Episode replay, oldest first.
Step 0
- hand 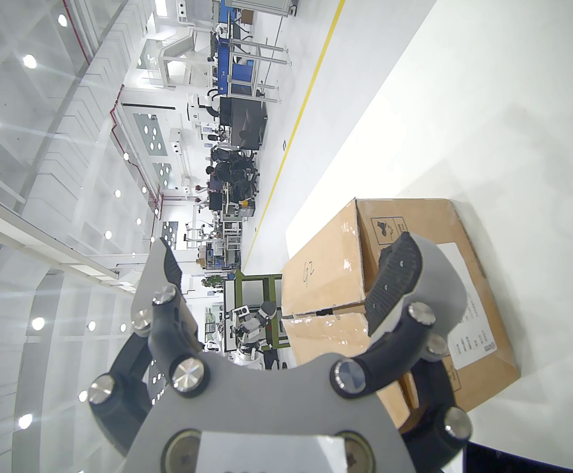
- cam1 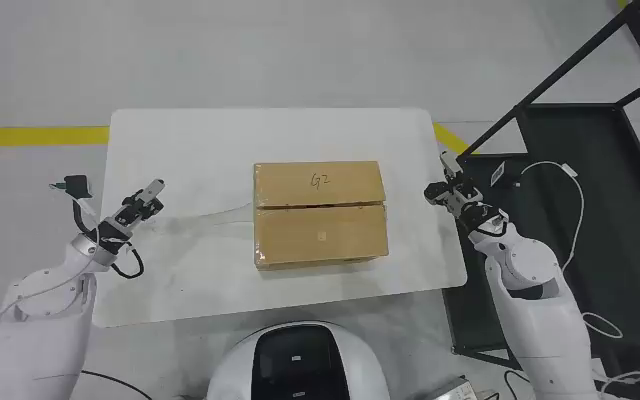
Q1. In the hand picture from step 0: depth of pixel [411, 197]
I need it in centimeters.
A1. 36.3 cm

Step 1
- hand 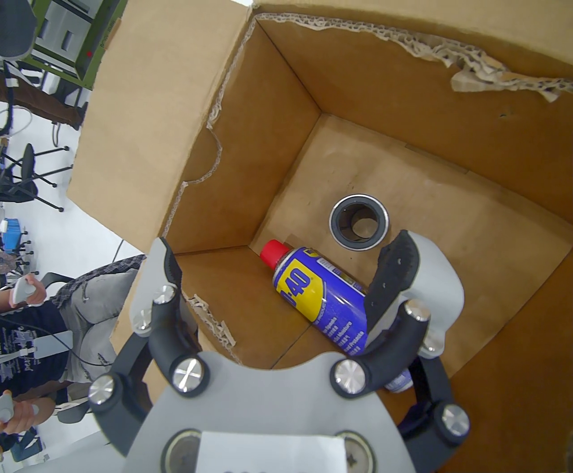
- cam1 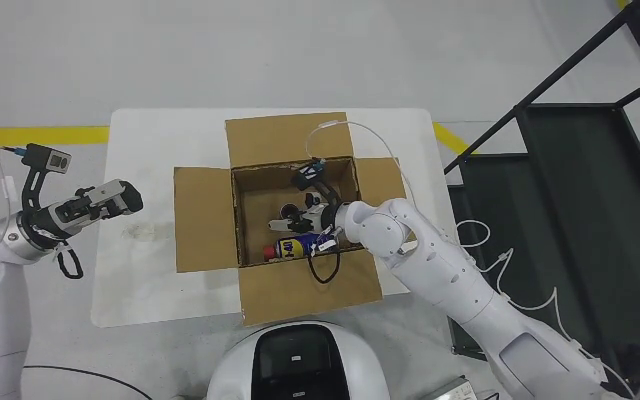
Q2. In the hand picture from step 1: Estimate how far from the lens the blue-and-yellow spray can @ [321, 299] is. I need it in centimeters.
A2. 20.9 cm

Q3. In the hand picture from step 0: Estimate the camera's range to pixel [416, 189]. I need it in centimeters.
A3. 35.3 cm

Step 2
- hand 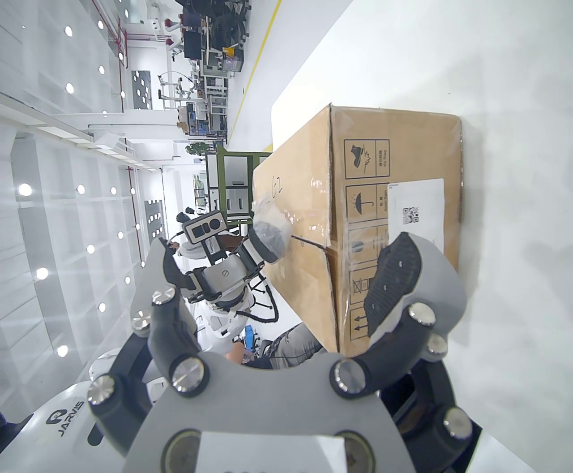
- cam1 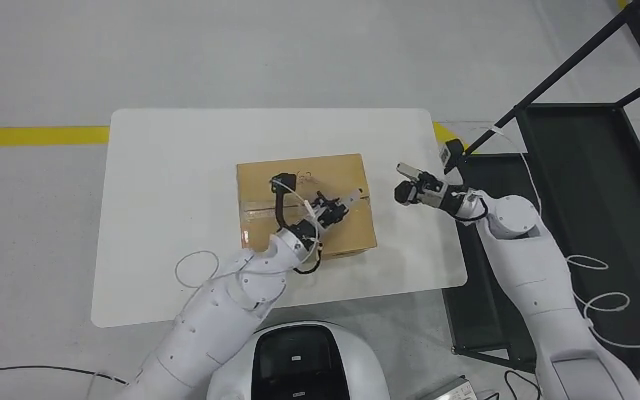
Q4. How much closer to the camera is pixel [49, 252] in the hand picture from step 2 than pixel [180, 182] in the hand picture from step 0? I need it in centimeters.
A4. 262.9 cm

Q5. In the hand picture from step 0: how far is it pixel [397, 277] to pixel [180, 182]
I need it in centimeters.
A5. 717.8 cm

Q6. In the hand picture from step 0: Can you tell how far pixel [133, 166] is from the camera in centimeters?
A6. 571.2 cm

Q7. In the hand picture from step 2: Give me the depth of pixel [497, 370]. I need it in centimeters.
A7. 20.0 cm

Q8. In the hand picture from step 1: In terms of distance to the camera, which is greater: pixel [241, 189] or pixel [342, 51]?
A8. pixel [241, 189]

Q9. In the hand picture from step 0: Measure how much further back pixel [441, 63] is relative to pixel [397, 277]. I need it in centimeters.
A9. 21.0 cm

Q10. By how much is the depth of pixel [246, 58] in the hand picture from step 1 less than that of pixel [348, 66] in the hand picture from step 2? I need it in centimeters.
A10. 21.3 cm

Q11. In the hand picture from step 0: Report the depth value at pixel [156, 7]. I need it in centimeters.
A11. 452.8 cm

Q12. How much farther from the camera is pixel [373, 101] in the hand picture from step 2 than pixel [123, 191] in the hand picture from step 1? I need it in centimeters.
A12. 13.0 cm

